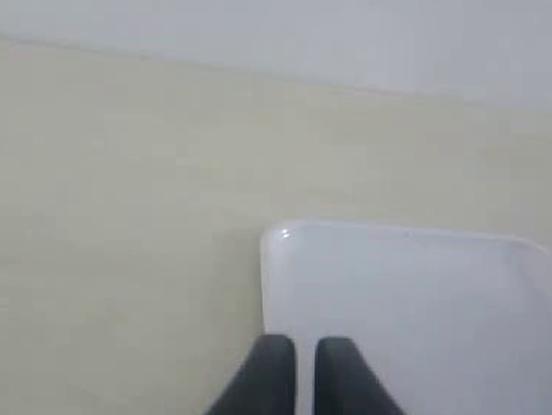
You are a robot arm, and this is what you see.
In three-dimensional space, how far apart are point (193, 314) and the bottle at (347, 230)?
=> Bottle not found
